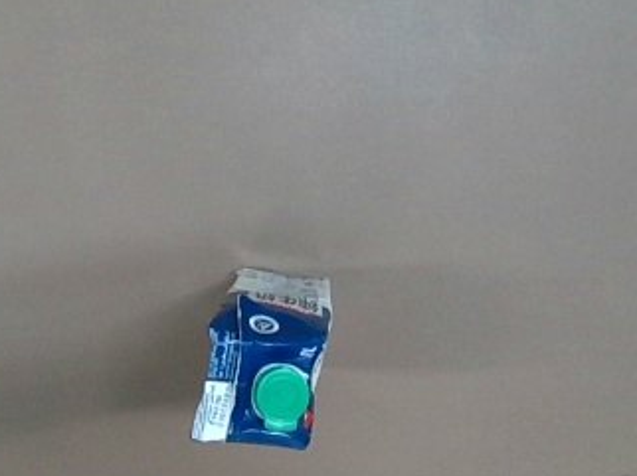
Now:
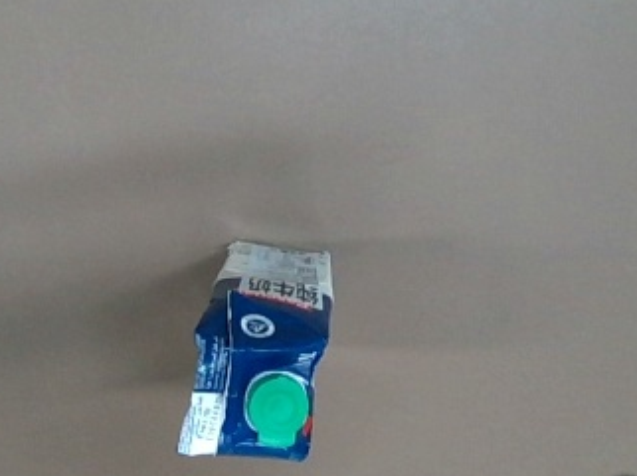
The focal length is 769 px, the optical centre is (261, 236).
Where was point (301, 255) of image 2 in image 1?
[303, 280]
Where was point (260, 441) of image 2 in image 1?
[265, 427]
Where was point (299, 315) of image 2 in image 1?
[302, 318]
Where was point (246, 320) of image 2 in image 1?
[254, 320]
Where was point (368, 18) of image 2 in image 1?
[363, 68]
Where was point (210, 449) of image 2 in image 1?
[220, 435]
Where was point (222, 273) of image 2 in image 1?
[231, 289]
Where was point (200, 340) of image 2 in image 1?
[213, 334]
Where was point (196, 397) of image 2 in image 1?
[209, 386]
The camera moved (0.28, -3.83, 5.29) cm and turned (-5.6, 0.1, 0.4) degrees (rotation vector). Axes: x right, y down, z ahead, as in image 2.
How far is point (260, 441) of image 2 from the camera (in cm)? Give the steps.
In image 1: (265, 427)
Lens distortion: small
With the camera's turn undone = (265, 427) rotated by (5.6, -0.1, -0.4) degrees = (265, 349)
Shift in y = 349 − 441 = -92 px
Pixels from centre = 349 − 236 = 113 px
Depth = (focal length × move down − pixels from centre × move ahead) / shift = (769 × (-3.83) − 113 × 5.29) / (-92) = (-2945.27 − 597.77) / (-92) = -3543.04 / (-92) = 38.5 cm
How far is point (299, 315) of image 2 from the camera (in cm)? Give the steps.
In image 1: (302, 318)
Lens distortion: small
With the camera's turn undone = (302, 318) rotated by (5.6, -0.1, -0.4) degrees = (301, 242)
Shift in y = 242 − 315 = -73 px
Pixels from centre = 242 − 236 = 6 px
Depth = (focal length × move down − pixels from centre × move ahead) / shift = (769 × (-3.83) − 6 × 5.29) / (-73) = (-2945.27 − 31.74) / (-73) = -2977.01 / (-73) = 40.8 cm
